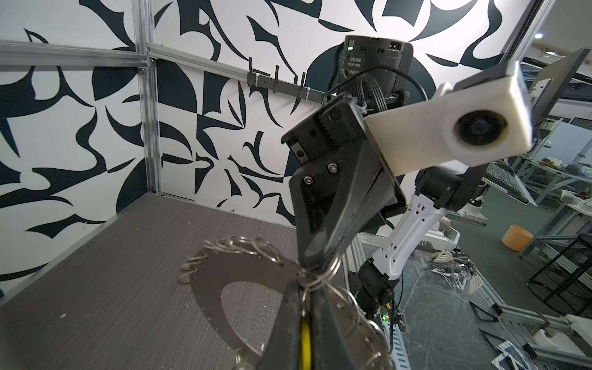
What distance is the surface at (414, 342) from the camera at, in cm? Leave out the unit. 51.8
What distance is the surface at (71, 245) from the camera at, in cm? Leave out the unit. 52.9
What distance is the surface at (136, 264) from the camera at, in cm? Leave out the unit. 51.3
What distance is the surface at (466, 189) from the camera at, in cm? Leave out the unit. 40.0
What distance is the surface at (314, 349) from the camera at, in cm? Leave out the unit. 6.2
